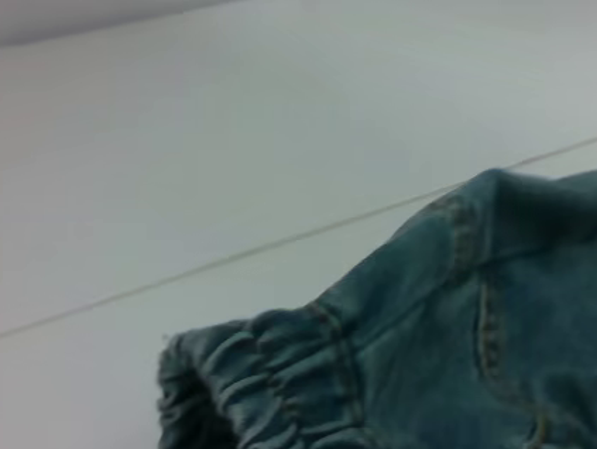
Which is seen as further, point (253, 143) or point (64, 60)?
point (64, 60)

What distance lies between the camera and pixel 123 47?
852 mm

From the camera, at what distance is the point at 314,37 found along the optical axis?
2.643 feet

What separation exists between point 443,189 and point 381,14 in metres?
0.429

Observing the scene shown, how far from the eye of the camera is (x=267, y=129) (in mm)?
585

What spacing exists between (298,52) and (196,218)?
1.090 feet

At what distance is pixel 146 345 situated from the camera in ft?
1.163

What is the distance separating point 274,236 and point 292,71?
0.301 m

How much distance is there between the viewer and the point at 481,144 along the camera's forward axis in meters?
0.523

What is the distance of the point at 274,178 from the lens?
504 millimetres

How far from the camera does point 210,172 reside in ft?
1.712

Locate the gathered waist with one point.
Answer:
[288,446]

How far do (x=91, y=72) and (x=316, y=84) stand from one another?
22.6cm

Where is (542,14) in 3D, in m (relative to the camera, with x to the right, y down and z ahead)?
(0.216, -0.186, 0.791)

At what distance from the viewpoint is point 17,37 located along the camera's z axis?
0.898 metres

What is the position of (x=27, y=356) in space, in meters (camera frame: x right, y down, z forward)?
(-0.113, 0.055, 0.354)

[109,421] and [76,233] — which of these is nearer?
[109,421]

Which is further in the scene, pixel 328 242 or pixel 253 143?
pixel 253 143
